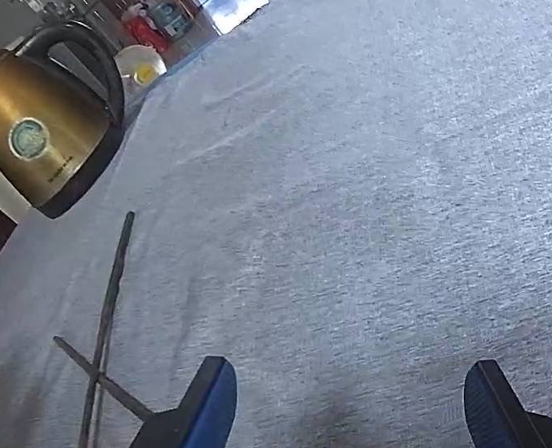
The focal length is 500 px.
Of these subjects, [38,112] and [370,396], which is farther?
[38,112]

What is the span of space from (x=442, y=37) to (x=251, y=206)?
0.579ft

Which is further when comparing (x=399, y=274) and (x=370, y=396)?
(x=399, y=274)

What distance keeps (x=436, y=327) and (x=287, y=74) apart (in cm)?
30.4

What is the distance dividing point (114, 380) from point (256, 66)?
32.8 cm

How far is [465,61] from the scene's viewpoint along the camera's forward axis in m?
0.287

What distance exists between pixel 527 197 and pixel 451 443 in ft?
0.361

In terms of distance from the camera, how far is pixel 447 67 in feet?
0.967

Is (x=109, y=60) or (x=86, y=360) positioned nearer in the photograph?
(x=86, y=360)

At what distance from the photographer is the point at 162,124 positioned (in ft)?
1.830

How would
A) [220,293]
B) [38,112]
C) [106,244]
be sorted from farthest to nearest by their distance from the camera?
[38,112] → [106,244] → [220,293]

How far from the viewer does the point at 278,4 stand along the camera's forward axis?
59.8 cm

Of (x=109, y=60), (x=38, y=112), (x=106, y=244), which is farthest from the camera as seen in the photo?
(x=109, y=60)

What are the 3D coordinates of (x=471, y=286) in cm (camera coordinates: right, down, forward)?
(7.8, 2.5, 18.8)

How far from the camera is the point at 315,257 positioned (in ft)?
0.843

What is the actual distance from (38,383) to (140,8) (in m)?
4.130

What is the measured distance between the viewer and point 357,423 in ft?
0.595

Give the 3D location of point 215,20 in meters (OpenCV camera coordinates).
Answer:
(-0.464, -1.462, 3.413)

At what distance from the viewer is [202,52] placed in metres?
0.653

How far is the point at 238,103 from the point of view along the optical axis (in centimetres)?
45.5

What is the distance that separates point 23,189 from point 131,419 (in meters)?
0.427

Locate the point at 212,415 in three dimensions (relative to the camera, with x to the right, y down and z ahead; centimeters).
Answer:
(-1.4, 4.0, 9.9)

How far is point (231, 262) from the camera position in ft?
0.981
